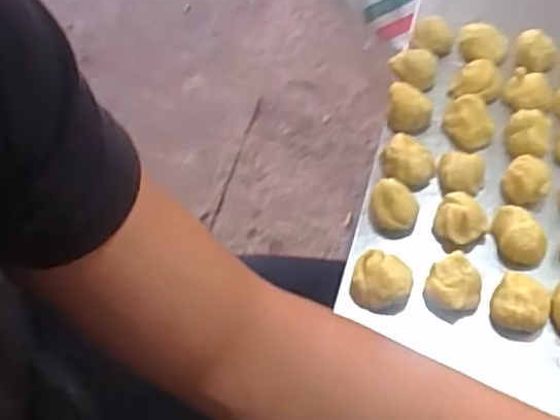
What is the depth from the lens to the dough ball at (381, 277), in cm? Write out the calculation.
Edge pixels: (381, 250), (381, 314)
Real size across the view ≈ 4.7 cm
Apparent size = 314 − 250 = 64 px
Focal length ≈ 670 px
Distance from the camera = focal length × real size ÷ apparent size = 670 × 4.7 ÷ 64 = 49.2 cm
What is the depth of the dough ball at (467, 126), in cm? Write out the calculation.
Edge pixels: (468, 94), (468, 152)
Real size across the view ≈ 5.0 cm
Apparent size = 152 − 94 = 58 px
Distance from the camera = focal length × real size ÷ apparent size = 670 × 5.0 ÷ 58 = 57.8 cm
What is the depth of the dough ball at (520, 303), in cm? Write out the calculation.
Edge pixels: (519, 272), (519, 333)
Real size across the view ≈ 4.5 cm
Apparent size = 333 − 272 = 61 px
Distance from the camera = focal length × real size ÷ apparent size = 670 × 4.5 ÷ 61 = 49.4 cm
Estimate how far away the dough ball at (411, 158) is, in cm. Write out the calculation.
Edge pixels: (382, 148), (434, 174)
Real size across the view ≈ 4.8 cm
Apparent size = √((434 − 382)² + (174 − 148)²) = 58 px
Distance from the camera = focal length × real size ÷ apparent size = 670 × 4.8 ÷ 58 = 55.4 cm
